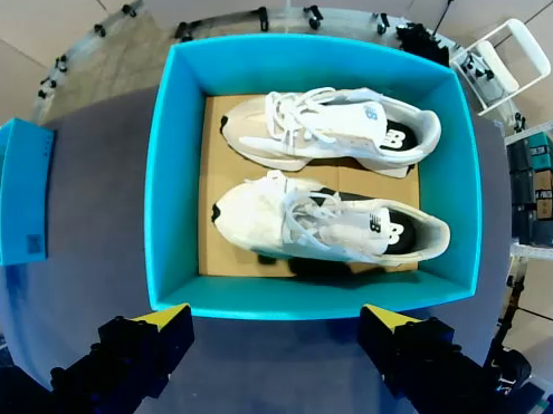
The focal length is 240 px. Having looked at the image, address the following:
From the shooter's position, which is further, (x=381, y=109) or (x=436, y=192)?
(x=436, y=192)

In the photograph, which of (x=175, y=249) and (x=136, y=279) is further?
(x=136, y=279)

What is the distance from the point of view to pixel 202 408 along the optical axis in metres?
0.318

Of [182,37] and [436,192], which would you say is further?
[182,37]

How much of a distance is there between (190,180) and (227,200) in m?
0.069

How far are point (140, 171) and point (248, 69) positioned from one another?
0.237 m

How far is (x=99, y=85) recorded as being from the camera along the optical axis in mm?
1160

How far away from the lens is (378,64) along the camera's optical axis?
0.243 meters

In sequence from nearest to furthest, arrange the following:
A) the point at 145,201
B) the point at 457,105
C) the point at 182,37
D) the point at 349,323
the point at 145,201
the point at 457,105
the point at 349,323
the point at 182,37

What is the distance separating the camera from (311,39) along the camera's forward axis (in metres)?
0.216

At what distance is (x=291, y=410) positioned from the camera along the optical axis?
0.320 m

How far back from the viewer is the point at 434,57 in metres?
1.078

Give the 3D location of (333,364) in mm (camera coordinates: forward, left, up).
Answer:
(327, -98, -267)

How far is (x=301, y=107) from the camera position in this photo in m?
0.261

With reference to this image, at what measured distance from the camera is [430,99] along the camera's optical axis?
0.925 ft

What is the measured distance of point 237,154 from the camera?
0.340 m

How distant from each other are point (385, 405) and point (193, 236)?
51.0 centimetres

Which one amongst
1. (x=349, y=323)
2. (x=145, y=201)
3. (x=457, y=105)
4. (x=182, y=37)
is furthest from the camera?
(x=182, y=37)

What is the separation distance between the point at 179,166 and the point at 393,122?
0.299 m

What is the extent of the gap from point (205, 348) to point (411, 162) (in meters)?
0.423

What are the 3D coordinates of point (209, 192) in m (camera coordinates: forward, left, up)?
(0.338, 0.099, 0.022)

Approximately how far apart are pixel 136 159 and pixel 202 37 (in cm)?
133.7

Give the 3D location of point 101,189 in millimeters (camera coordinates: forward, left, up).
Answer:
(344, 321, 39)
